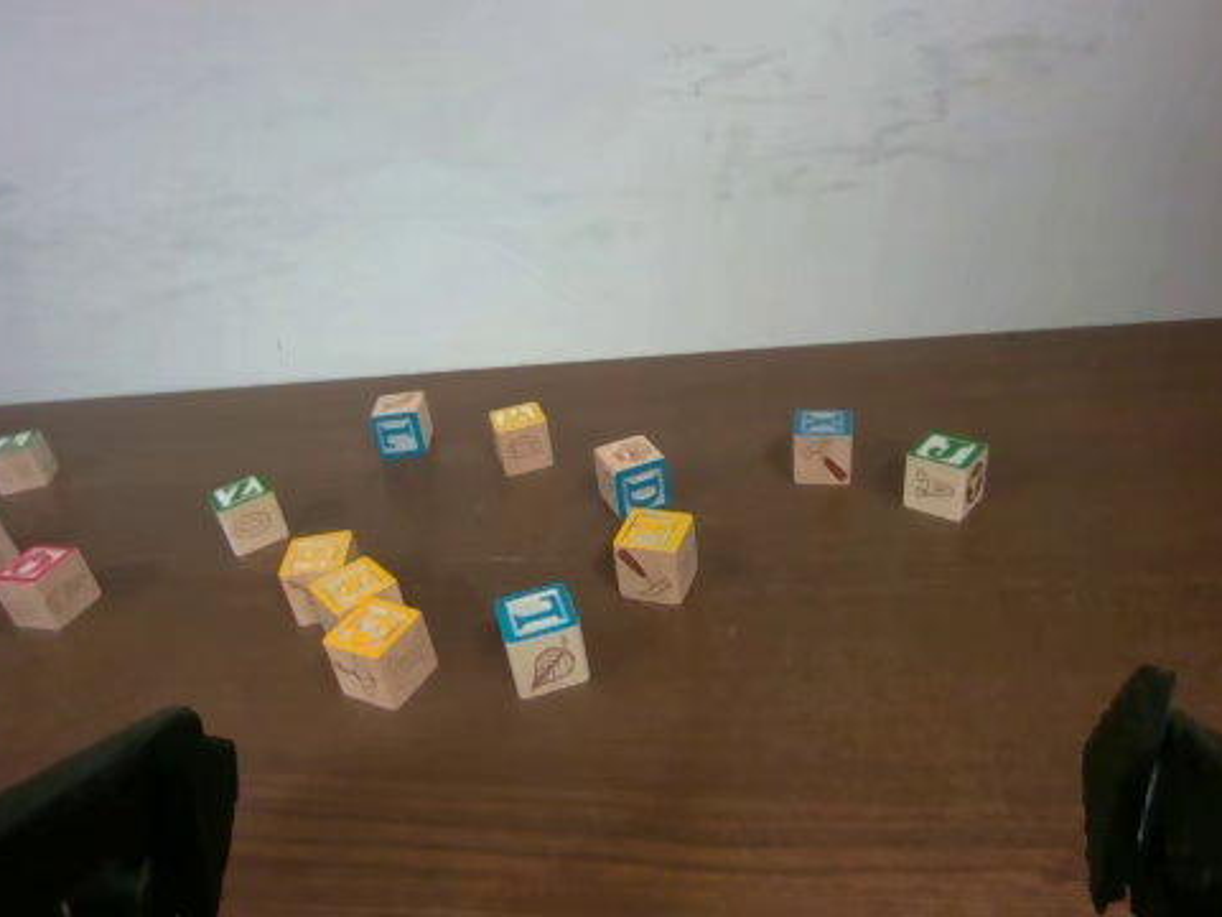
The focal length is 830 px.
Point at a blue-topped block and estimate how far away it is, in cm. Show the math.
Pixel: (538, 625)
Opposite edges: (530, 590), (557, 689)
Apparent span = √((557 - 530)² + (689 - 590)²) = 103 px
Physical span ≈ 4.1 cm
Distance from the camera = focal length × physical span / apparent span = 830 × 4.1 / 103 = 33.0 cm
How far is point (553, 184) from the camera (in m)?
0.59
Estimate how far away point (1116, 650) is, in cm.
32.6
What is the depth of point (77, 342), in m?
0.68
